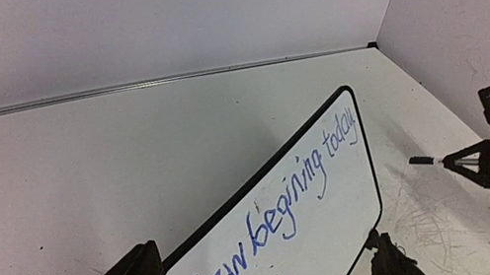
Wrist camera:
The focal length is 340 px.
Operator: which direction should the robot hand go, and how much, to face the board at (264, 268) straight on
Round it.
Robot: left 0 in, down 6 in
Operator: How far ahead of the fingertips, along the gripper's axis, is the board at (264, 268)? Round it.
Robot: 4 in
